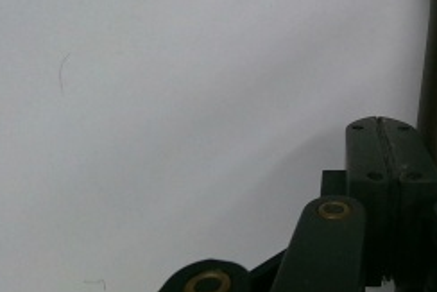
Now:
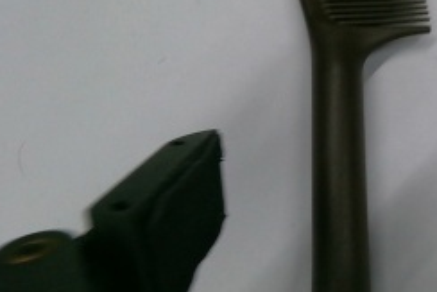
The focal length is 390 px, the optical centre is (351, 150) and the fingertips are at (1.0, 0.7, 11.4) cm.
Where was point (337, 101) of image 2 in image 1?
out of view
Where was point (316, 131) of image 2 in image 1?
[429, 94]
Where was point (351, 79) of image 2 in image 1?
out of view
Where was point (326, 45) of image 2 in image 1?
out of view
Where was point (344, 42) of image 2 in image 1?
out of view
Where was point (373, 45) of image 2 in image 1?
out of view
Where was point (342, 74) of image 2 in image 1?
out of view
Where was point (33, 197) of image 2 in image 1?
[71, 120]
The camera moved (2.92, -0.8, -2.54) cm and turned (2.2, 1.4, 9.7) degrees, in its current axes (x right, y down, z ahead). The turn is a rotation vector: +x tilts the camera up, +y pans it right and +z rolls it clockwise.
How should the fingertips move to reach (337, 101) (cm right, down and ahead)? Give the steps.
Match in image 1: out of view, so can't triangulate
Depth by eye: about 13.7 cm
Right of the camera = (x - centre x) * depth / focal length = (337 - 351) * 13.7 / 390 = -0.5 cm
Down from the camera = (y - centre y) * depth / focal length = (101 - 150) * 13.7 / 390 = -1.7 cm
Offset = (right, down, depth) - fingertips = (-0.5, -1.7, 13.7) - (1.0, 0.7, 11.4) = (-1.5, -2.4, 2.3) cm
Is that point where the fingertips would close? no
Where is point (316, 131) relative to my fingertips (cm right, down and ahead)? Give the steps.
Match in image 1: (429, 94)
Lens distortion: small
Corrected for the turn = (429, 94) rotated by (-2.2, -1.4, -9.7) degrees = (410, 98)
Disparity in x = 410 - 316 = 94 px
Pixels from centre = 410 - 351 = 59 px
Depth = (focal length * move right - pixels from centre * move ahead) / disparity = (390 * 2.92 - 59 * (-2.54)) / 94 = (1138.8 - (-149.86)) / 94 = 1288.66 / 94 = 13.7 cm
Right of the camera = (x - centre x) * depth / focal length = (316 - 351) * 13.7 / 390 = -1.2 cm
Down from the camera = (y - centre y) * depth / focal length = (131 - 150) * 13.7 / 390 = -0.7 cm
Offset = (right, down, depth) - fingertips = (-1.2, -0.7, 13.7) - (1.0, 0.7, 11.4) = (-2.2, -1.4, 2.3) cm
Is that point where the fingertips would close? no
